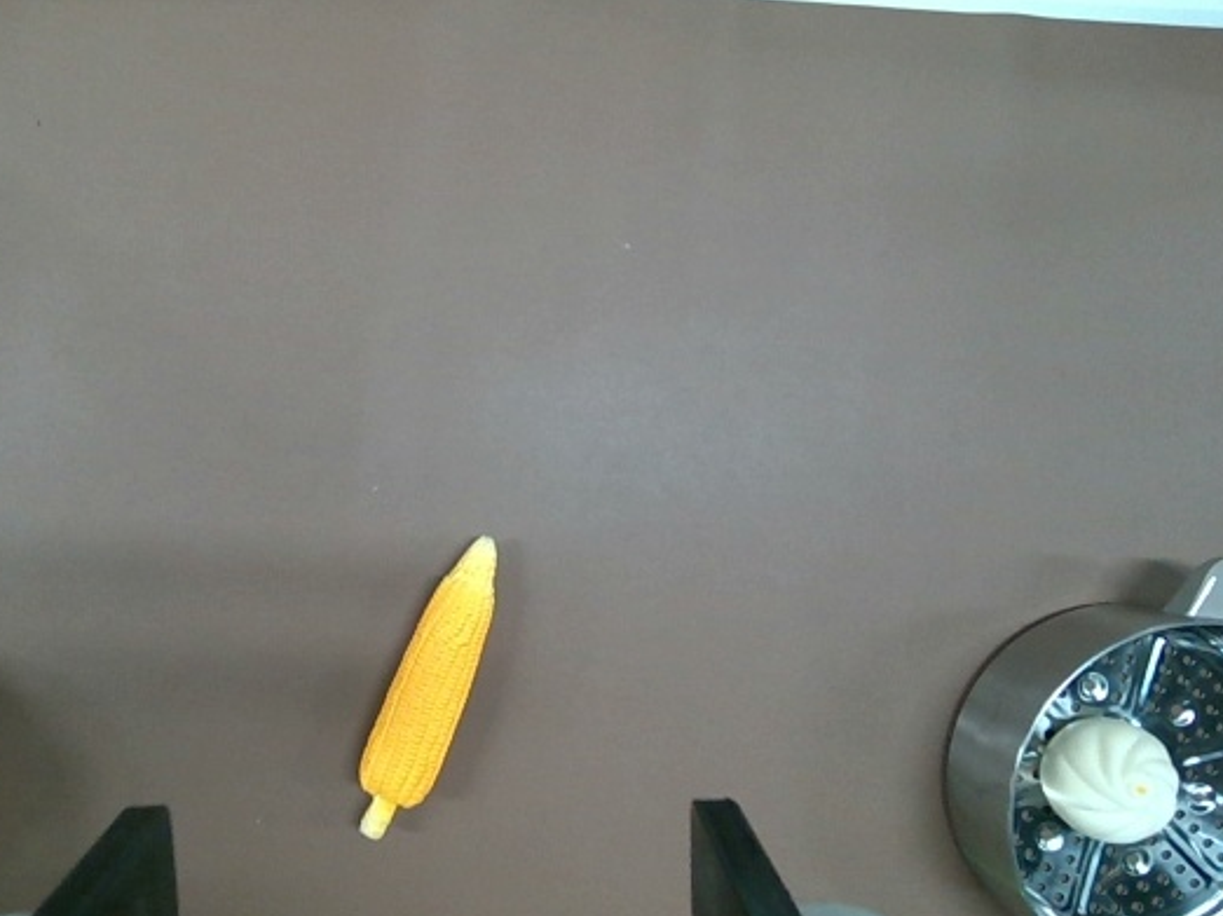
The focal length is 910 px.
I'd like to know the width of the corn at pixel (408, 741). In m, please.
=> 0.047 m
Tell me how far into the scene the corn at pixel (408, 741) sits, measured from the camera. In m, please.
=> 0.577 m
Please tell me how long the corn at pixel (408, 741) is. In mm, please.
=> 213 mm
